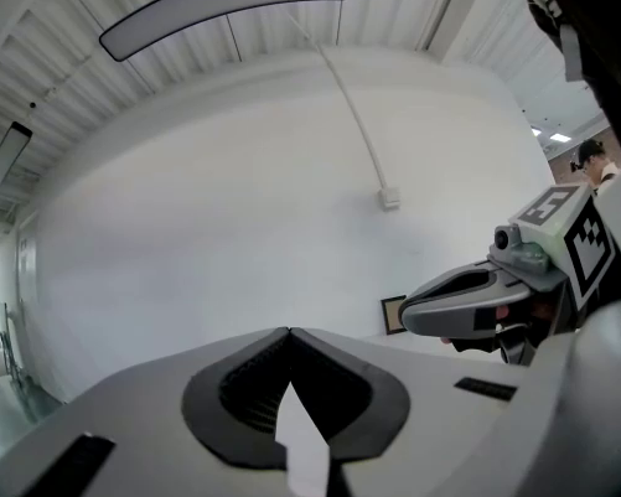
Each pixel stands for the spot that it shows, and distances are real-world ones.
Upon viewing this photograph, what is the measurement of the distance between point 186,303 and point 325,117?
115.8 centimetres

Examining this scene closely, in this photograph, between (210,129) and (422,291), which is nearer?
(422,291)

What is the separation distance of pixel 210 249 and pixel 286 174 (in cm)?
49.7

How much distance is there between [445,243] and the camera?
2.670 ft

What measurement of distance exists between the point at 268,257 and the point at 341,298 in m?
0.354

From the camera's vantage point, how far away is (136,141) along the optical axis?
0.811 m

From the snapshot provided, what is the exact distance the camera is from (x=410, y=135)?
85.6 centimetres

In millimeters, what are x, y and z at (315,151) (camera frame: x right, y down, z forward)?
(30, -460, 828)

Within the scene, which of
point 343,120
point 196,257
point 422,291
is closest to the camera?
point 422,291

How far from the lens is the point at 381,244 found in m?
0.803

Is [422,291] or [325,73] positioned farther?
[325,73]

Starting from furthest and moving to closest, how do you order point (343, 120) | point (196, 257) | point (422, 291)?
point (343, 120)
point (196, 257)
point (422, 291)

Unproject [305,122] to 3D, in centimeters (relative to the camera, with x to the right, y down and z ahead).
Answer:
(-1.4, -64.6, 84.1)

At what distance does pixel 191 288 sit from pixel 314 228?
62.7cm

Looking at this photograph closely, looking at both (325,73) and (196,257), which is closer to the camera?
(196,257)

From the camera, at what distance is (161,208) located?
0.785 meters

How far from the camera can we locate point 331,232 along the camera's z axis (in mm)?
800

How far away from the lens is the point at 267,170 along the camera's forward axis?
2.670ft

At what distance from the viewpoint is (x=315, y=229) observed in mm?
799

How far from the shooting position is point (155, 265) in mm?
762

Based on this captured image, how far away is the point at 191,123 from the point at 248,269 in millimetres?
924

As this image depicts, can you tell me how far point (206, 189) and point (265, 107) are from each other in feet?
1.827

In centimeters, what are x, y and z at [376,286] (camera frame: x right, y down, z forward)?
(28.2, 16.5, 78.8)
